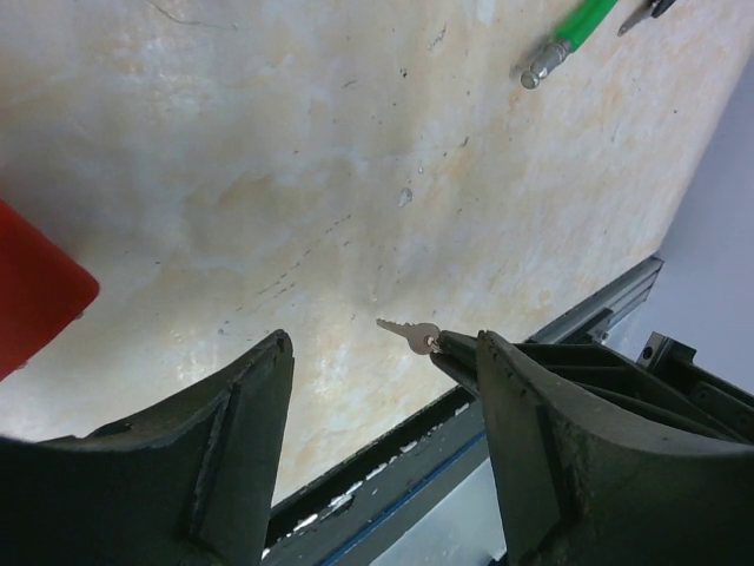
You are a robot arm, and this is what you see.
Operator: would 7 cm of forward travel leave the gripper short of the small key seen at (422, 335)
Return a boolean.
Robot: False
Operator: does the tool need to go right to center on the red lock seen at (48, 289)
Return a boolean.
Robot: False
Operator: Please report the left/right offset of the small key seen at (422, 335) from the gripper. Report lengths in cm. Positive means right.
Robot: 1.7
